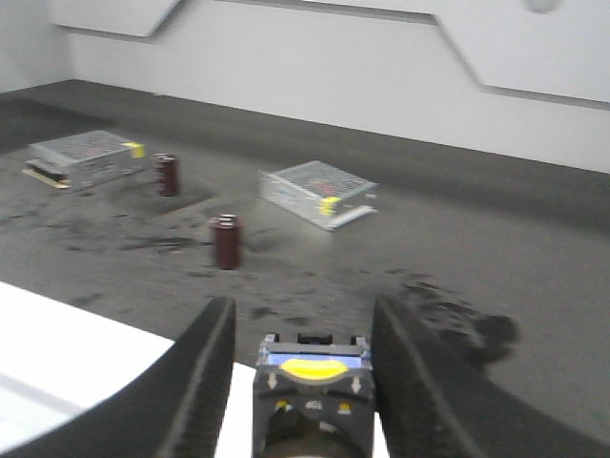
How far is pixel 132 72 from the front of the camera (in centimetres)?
116.2

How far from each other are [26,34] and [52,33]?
0.076 m

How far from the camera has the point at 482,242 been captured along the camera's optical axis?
599 mm

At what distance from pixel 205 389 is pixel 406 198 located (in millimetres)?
643

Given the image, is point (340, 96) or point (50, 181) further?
point (340, 96)

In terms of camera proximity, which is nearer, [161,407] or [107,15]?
[161,407]

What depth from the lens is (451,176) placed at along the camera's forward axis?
2.646ft

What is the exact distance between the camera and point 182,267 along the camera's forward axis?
492 mm

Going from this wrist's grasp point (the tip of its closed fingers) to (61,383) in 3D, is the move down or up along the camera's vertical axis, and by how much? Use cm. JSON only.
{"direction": "down", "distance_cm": 8.7}

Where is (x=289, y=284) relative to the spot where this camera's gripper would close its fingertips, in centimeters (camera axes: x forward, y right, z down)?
(36.1, -1.5, 4.2)

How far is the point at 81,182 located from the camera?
0.634 meters

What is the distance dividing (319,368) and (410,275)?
16.71 inches

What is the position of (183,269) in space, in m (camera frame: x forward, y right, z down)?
(0.488, -0.125, 0.058)

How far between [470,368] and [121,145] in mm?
683

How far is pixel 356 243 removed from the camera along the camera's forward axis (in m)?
0.569

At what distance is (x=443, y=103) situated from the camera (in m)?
0.941

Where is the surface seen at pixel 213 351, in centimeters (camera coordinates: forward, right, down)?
(9.1, -1.7, 2.6)

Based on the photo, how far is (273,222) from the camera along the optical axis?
1.962 feet

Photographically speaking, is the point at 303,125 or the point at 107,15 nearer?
the point at 303,125

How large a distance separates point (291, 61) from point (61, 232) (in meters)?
0.635

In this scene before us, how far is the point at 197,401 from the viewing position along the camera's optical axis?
7.9 centimetres

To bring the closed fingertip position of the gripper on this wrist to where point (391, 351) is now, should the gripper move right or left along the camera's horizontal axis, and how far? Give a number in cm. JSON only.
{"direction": "right", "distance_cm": 1.8}

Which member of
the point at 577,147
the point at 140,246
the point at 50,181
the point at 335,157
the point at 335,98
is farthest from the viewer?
the point at 335,98

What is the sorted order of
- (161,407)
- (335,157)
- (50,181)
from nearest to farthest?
1. (161,407)
2. (50,181)
3. (335,157)

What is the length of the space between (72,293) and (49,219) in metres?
0.160

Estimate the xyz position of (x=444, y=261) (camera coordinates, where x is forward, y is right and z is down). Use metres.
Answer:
(0.548, 0.163, 0.056)

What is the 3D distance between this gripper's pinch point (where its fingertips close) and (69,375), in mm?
279
